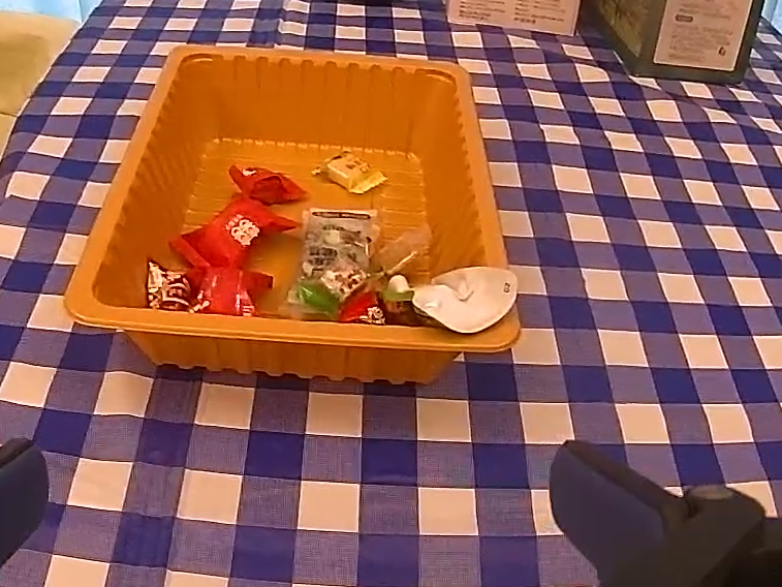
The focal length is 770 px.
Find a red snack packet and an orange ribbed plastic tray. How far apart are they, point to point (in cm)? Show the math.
Red snack packet: at (230, 233), depth ~ 45.8 cm
Orange ribbed plastic tray: at (225, 106), depth ~ 55.8 cm
Difference in the image plane ~ 9.7 cm
Depth difference = 55.8 - 45.8 = 10.0 cm
Straight-line distance = sqrt(difference in the image plane**2 + depth difference**2) = sqrt(9.7**2 + 10.0**2) = 13.9 cm
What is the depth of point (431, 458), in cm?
37.3
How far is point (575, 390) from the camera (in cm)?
40.6
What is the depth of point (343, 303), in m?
0.42
